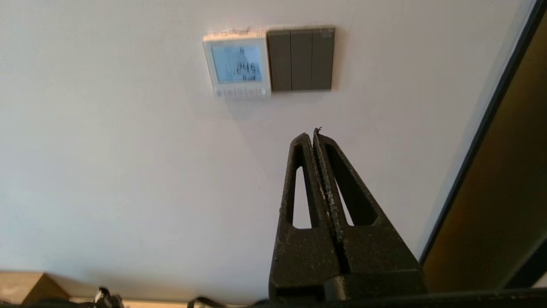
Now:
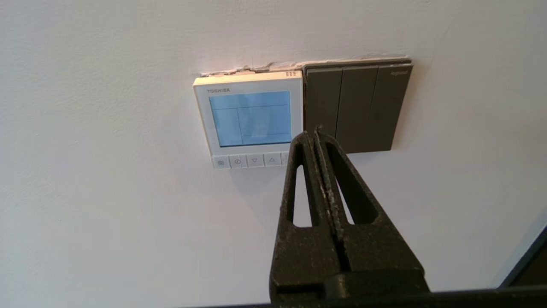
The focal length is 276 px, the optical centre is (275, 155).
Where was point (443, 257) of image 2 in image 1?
[381, 181]
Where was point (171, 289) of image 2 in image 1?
[187, 190]
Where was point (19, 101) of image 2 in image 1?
[102, 49]
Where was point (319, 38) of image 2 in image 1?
[278, 14]
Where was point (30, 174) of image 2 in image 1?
[104, 98]
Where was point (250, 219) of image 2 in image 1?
[240, 139]
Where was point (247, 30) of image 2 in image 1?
[234, 8]
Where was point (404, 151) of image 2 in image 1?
[341, 93]
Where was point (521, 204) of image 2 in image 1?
[433, 140]
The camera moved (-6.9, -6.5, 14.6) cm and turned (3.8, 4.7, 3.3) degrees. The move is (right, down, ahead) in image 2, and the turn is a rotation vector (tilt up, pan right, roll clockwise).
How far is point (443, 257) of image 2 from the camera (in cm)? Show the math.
In image 1: (381, 181)
Lens distortion: small
Corrected for the turn = (381, 181) rotated by (-3.8, -4.7, -3.3) degrees = (358, 193)
Shift in x = 358 - 443 = -85 px
Pixels from centre = 358 - 275 = 83 px
Depth = (focal length * move right - pixels from centre * move ahead) / shift = (276 * (-6.9) - 83 * 14.6) / (-85) = (-1904.4 - 1211.8) / (-85) = -3116.2 / (-85) = 36.7 cm
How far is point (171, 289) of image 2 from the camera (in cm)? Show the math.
In image 1: (187, 190)
Lens distortion: small
Corrected for the turn = (187, 190) rotated by (-3.8, -4.7, -3.3) degrees = (163, 216)
Shift in y = 216 - 289 = -73 px
Pixels from centre = 216 - 155 = 61 px
Depth = (focal length * move down - pixels from centre * move ahead) / shift = (276 * (-6.5) - 61 * 14.6) / (-73) = (-1794 - 890.6) / (-73) = -2684.6 / (-73) = 36.8 cm
